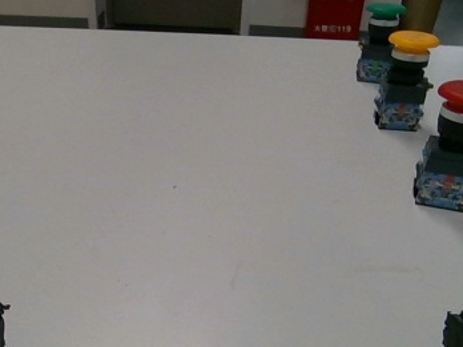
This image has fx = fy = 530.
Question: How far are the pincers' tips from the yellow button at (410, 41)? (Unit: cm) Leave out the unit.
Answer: 38.6

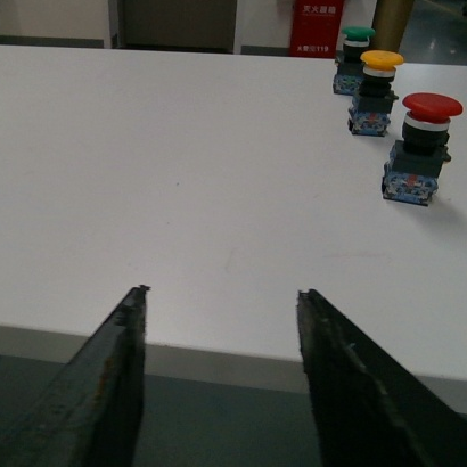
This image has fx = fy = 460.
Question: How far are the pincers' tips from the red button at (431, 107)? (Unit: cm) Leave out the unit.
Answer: 25.9

